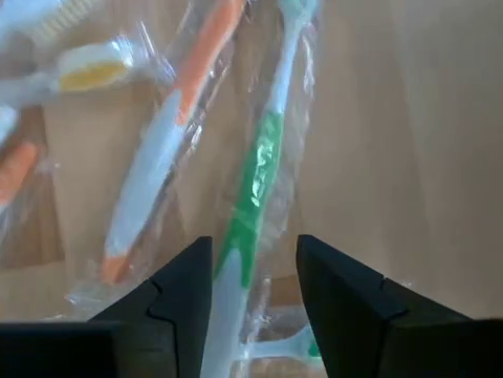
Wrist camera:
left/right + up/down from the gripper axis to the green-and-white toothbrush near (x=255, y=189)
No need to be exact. 1 mm left and 13 mm up.
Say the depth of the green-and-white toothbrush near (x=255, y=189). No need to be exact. About 120 mm.
